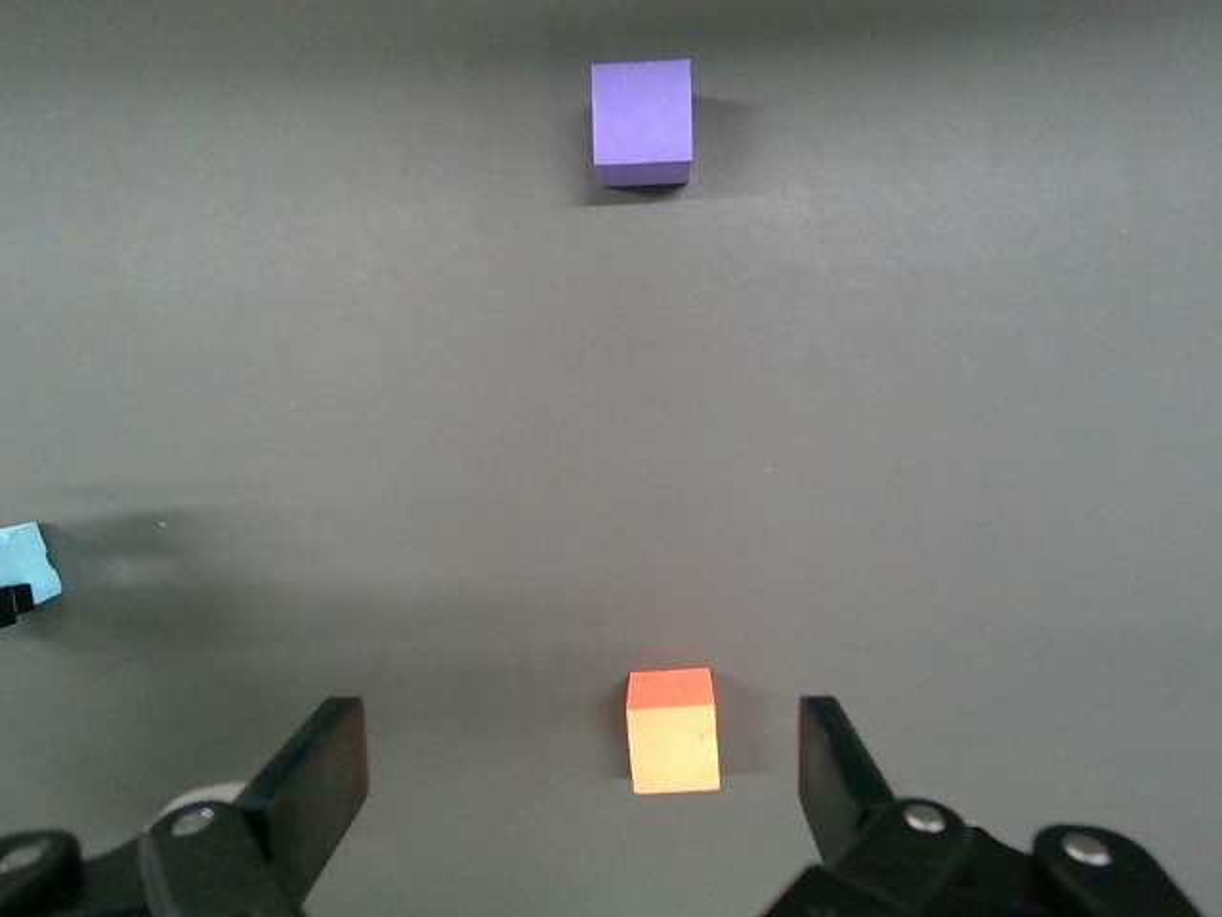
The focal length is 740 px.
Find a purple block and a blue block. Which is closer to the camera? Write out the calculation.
Purple block: pixel (642, 100), depth ≈ 45.2 cm
Blue block: pixel (23, 549), depth ≈ 55.7 cm
Compare the depths: 45.2 < 55.7
Answer: purple block
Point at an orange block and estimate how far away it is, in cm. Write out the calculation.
Position in the image: (673, 711)
Endpoints: (668, 672), (676, 792)
Apparent size = √((676 − 668)² + (792 − 672)²) = 120 px
Physical size ≈ 8.2 cm
Depth = focal length × physical size ÷ apparent size = 740 × 8.2 ÷ 120 = 50.6 cm
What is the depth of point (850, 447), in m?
0.528
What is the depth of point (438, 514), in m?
0.553
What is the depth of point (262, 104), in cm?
52.0
